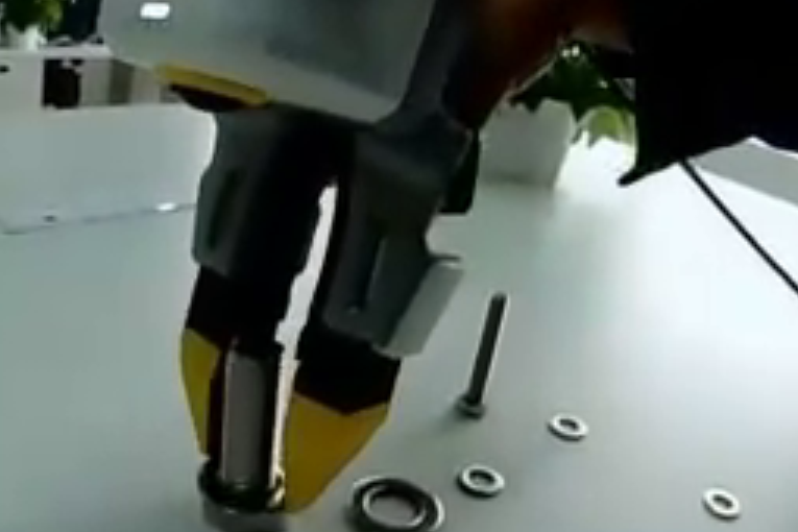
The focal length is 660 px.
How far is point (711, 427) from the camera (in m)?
0.34
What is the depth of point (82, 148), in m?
0.72
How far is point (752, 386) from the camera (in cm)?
40.2
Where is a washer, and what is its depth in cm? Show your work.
Pixel: (386, 486)
Endpoints: (348, 510), (442, 510)
Size in pixels = 442 - 348 = 94 px
Actual size ≈ 3.6 cm
Distance = focal length * actual size / size in pixels = 660 * 3.6 / 94 = 25.3 cm
